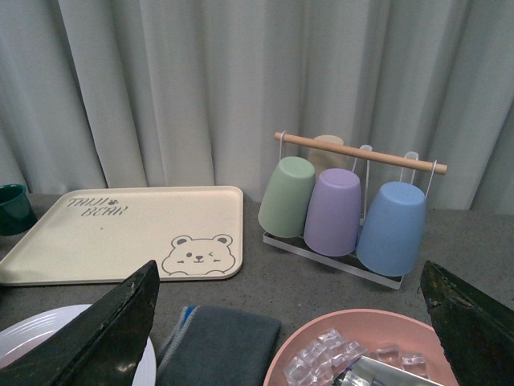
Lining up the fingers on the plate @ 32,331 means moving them 276 mm left and 257 mm down.
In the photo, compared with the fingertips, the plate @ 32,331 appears lower.
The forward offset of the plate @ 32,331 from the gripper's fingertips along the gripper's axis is 169 mm.
